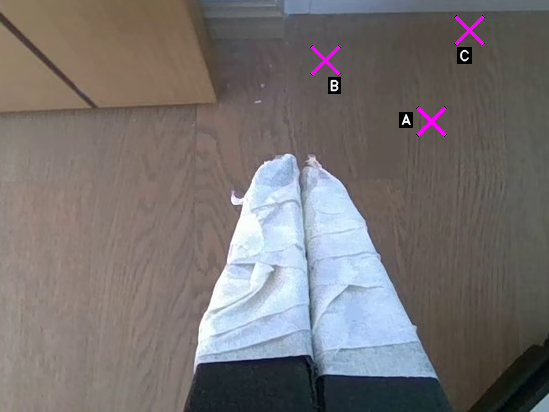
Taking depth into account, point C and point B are 19.2 cm apart.
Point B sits 70.4 cm from the camera.
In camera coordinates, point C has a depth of 71.2 cm.
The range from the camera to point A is 69.7 cm.
